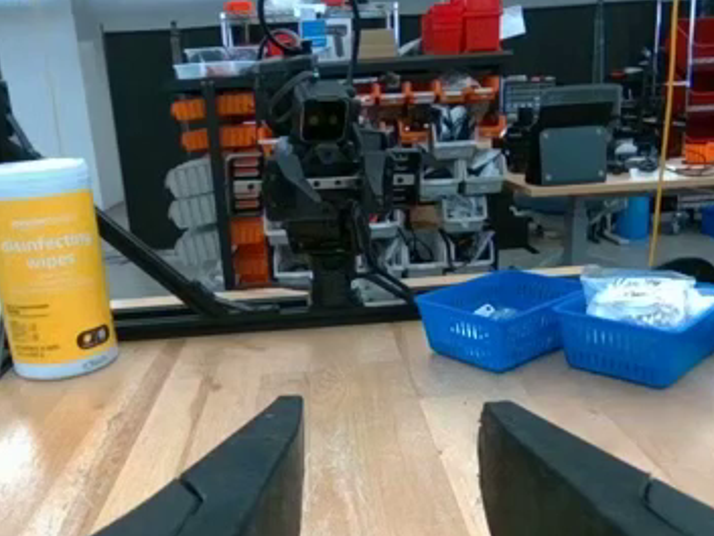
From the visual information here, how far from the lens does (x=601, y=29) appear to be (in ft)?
15.948

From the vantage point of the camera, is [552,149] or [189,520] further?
[552,149]

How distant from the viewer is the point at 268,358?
66.8 cm

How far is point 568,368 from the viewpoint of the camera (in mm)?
608

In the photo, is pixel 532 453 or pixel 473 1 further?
pixel 473 1

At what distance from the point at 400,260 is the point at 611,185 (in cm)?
77.1

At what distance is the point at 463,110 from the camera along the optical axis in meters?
2.317

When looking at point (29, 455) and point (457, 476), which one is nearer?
point (457, 476)

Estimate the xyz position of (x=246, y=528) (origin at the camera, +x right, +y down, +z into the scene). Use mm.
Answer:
(-11, 26, 62)

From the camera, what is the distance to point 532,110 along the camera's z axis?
242.0 cm

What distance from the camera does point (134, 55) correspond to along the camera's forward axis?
4594 millimetres

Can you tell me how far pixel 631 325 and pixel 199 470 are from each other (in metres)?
0.538

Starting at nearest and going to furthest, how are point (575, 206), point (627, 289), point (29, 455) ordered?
1. point (29, 455)
2. point (627, 289)
3. point (575, 206)

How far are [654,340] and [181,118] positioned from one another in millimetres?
2484

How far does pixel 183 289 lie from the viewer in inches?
29.75

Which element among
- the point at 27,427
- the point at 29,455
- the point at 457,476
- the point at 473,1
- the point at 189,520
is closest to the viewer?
the point at 189,520

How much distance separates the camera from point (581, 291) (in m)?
0.652

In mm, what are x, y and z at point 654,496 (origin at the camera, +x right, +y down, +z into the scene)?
(32, 24, 70)

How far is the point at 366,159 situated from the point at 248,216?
2158 millimetres

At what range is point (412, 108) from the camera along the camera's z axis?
235.8 cm

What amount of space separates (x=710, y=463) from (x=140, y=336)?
0.576 metres

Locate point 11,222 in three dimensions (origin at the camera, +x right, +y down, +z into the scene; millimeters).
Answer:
(-326, -43, 603)

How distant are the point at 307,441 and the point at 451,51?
2.046m
